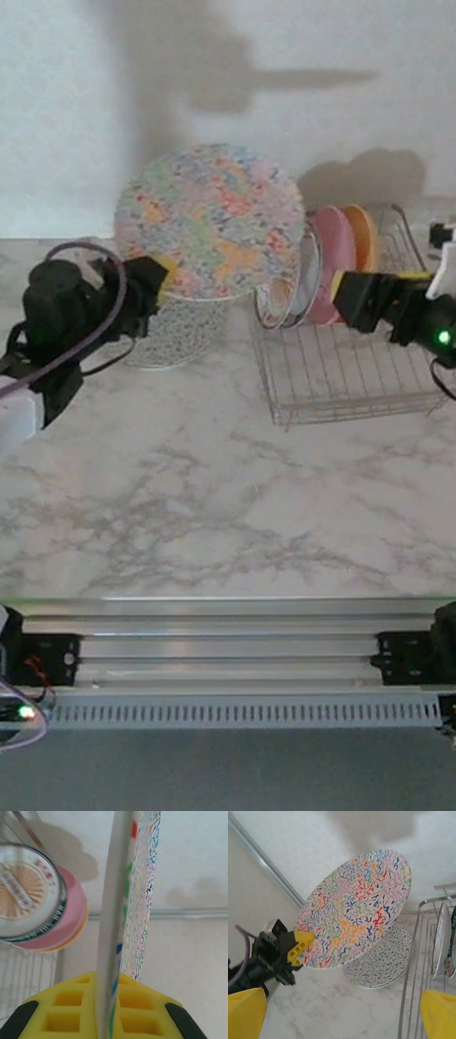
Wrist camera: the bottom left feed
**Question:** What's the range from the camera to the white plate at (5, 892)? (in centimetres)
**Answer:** about 31.5 cm

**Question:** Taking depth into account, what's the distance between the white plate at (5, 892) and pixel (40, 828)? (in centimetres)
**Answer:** about 19.6 cm

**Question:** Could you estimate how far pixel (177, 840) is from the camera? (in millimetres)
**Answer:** about 446 mm

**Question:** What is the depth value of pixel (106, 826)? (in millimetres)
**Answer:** about 412 mm

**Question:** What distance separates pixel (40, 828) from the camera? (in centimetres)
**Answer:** about 41.6 cm

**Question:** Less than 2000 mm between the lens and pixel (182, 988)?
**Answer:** yes

